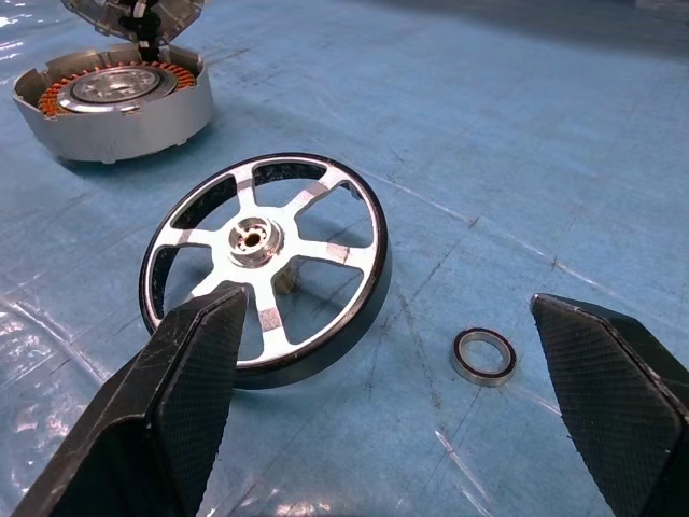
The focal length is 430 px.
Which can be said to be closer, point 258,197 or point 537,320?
point 537,320

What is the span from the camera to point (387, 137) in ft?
0.79

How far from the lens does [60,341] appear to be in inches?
5.84

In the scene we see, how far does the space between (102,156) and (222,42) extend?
0.669 feet

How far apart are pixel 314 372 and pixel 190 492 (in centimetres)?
5.9

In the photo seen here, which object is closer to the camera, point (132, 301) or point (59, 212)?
point (132, 301)

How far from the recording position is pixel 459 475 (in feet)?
0.38

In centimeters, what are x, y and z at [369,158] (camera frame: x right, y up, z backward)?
(1.6, 5.4, -22.5)

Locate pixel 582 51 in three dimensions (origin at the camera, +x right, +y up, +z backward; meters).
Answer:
(0.190, 0.163, -0.327)

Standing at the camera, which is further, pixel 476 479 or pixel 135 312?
pixel 135 312

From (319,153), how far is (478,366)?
143mm

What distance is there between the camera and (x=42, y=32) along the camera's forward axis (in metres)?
0.39

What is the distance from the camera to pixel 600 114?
0.837ft

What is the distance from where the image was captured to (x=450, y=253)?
0.17 metres

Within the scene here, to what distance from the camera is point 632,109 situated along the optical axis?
0.26 m

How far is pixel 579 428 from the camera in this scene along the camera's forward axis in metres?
0.08

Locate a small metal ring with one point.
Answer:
(483,357)

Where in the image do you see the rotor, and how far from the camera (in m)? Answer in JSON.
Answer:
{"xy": [264, 264], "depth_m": 0.135}

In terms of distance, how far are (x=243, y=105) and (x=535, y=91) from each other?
19.3 centimetres
